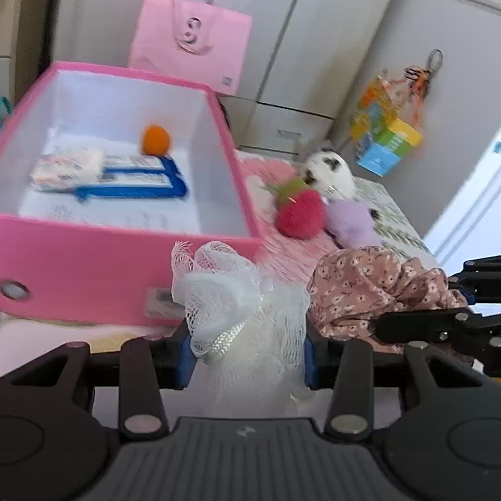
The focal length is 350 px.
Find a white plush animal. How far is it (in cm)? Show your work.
Position in the image: (327, 173)
Endpoints: (308, 156), (355, 197)
Span in pixels = sqrt((355 - 308)**2 + (197 - 156)**2) = 62 px
True span ~ 8.9 cm
Depth = focal length * true span / span in pixels = 350 * 8.9 / 62 = 50.2 cm
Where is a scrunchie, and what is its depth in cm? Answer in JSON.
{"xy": [372, 279], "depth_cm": 19.2}
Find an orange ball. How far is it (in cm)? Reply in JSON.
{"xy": [155, 137], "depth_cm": 42.2}
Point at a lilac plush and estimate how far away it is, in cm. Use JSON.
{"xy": [350, 228], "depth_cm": 44.2}
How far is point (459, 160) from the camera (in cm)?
77.0
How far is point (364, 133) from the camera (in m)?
0.98
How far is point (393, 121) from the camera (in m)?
0.85
